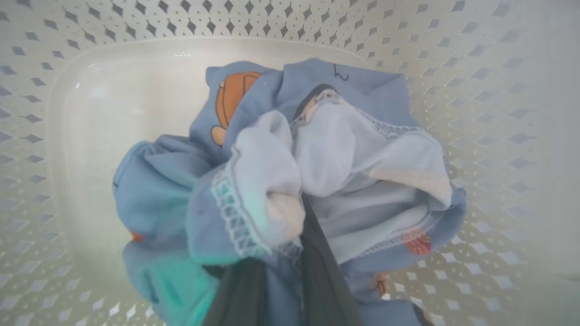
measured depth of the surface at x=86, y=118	13 cm
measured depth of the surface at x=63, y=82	13 cm
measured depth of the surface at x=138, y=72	14 cm
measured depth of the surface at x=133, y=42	12 cm
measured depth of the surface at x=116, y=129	14 cm
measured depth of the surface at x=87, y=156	14 cm
